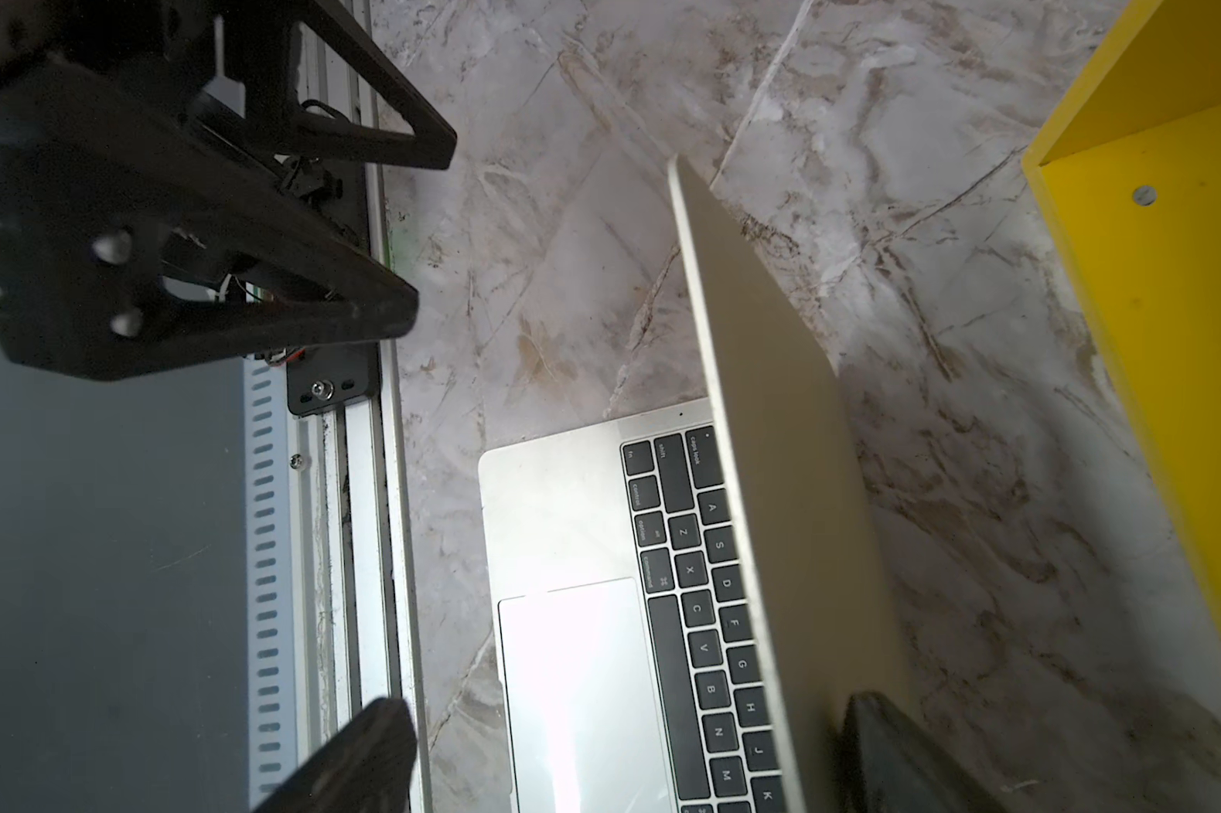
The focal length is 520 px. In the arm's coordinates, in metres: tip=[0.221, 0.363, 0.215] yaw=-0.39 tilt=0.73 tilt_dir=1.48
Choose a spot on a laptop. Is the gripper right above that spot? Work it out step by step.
Laptop: at (698, 623)
Spot straight below the gripper: (722, 613)
Gap right in the image ≈ -0.013 m
Gap up in the image ≈ -0.005 m
Image right, in the arm's axes = (cos(yaw), sin(yaw)) = (cos(-0.39), sin(-0.39)) = (0.925, -0.380)
Image up, in the arm's axes = (-sin(yaw), cos(yaw)) = (0.380, 0.925)
Move = gap right × image right + gap up × image up = -0.013 × (0.925, -0.380) + (-0.005) × (0.380, 0.925) = (-0.014, 0.000) m
Goal = tip + move = (0.221, 0.363) + (-0.014, 0.000) = (0.207, 0.363) m
Distance to move = √((-0.014)² + 0.000²) = 0.014 m
Lined up (within 0.02 m)? 0.014 < 0.02, so yes
